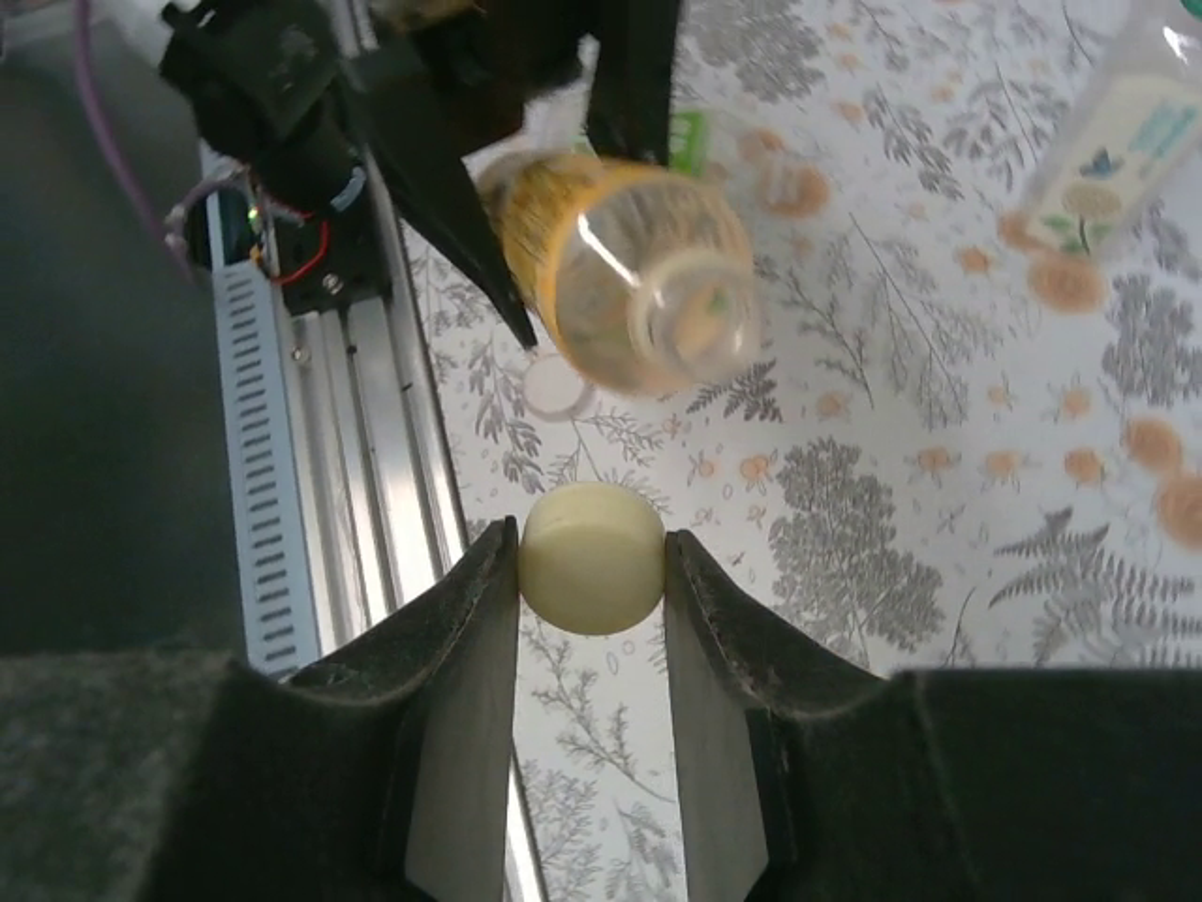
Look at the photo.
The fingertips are 25cm off the work surface.
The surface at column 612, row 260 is 24cm above the work surface.
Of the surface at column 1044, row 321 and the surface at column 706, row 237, the surface at column 1044, row 321 is lower.
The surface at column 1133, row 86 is 12cm above the work surface.
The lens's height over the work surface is 39cm.
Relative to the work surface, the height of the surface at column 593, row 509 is 26cm.
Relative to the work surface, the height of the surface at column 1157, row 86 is 12cm.
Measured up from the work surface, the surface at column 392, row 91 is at 25cm.
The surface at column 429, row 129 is 24cm above the work surface.
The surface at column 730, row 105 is 0cm above the work surface.
